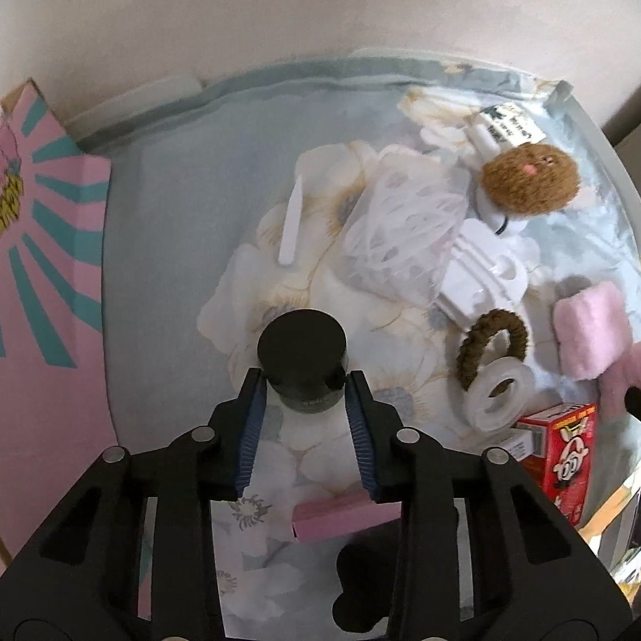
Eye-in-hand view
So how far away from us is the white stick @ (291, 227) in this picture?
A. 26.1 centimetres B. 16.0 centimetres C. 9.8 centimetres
B

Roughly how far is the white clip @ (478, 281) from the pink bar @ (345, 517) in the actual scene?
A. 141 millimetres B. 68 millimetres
A

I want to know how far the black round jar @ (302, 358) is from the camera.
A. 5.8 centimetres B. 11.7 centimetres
B

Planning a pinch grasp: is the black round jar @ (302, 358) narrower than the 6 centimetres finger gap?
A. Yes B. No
A

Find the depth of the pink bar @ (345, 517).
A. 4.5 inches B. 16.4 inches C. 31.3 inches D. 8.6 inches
A

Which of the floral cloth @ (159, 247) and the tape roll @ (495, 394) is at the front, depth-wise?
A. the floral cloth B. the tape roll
B

